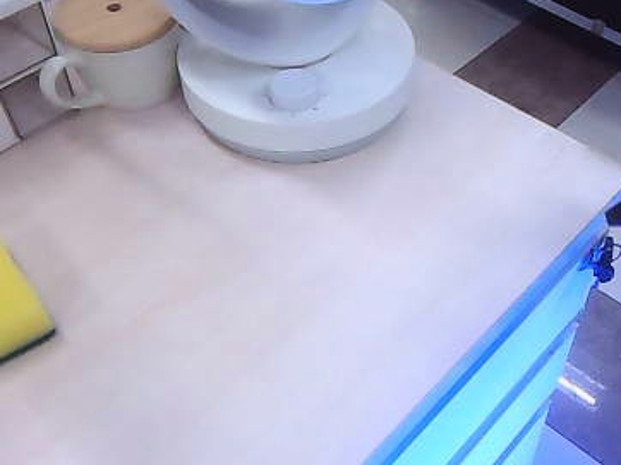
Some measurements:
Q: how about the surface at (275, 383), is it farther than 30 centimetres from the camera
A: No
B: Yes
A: B
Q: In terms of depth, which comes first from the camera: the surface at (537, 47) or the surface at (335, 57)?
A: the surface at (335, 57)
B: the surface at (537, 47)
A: A
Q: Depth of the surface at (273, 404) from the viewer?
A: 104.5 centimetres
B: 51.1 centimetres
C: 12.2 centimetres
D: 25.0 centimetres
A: B
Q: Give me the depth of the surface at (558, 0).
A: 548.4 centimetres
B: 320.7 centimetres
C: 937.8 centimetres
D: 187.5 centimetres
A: D
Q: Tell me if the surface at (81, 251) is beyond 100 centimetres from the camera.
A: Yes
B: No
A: B
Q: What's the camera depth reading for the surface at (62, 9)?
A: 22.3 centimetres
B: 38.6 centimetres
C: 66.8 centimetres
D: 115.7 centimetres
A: C
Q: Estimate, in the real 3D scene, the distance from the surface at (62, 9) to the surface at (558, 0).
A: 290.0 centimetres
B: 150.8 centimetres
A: B
